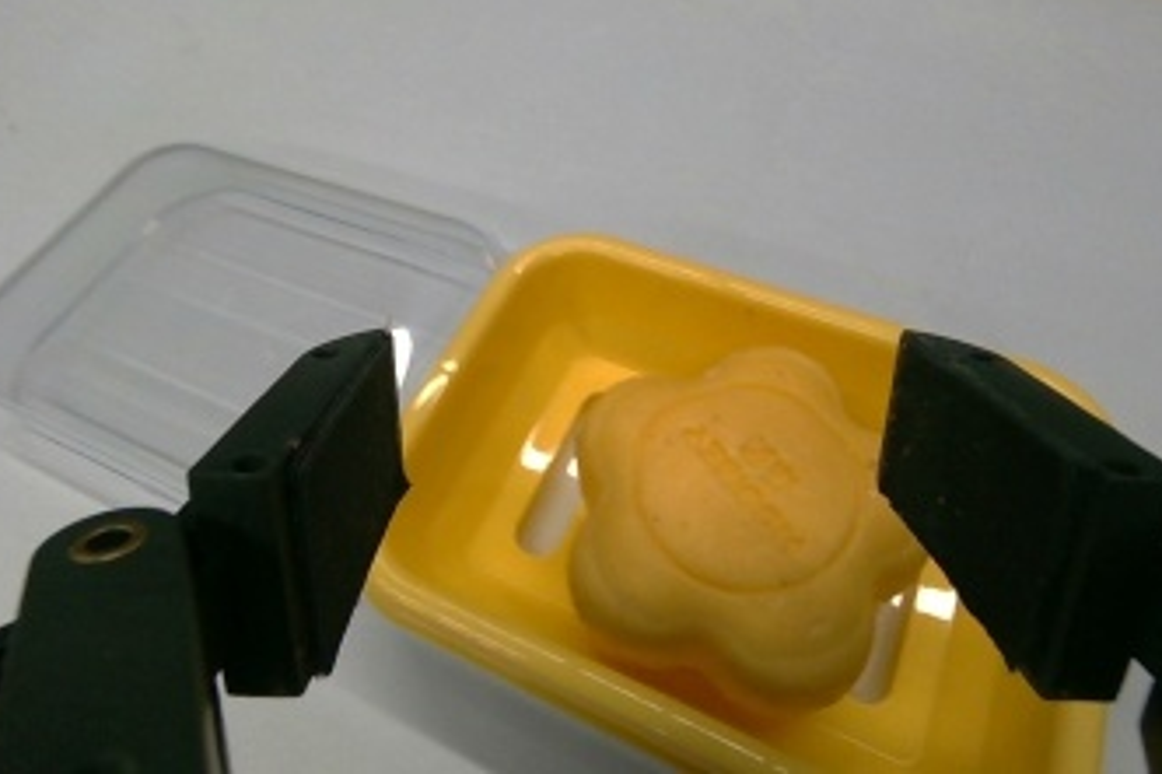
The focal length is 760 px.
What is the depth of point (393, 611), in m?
0.13
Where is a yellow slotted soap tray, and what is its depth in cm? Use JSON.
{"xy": [572, 285], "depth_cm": 17.6}
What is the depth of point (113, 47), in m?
0.30
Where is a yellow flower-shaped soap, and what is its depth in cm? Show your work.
Location: (722, 520)
Opposite edges: (574, 443), (913, 574)
Size in the image = sqrt((913 - 574)^2 + (574 - 443)^2) = 363 px
Physical size ≈ 6.1 cm
Distance = focal length * physical size / size in the image = 760 * 6.1 / 363 = 12.8 cm
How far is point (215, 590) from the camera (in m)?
0.07
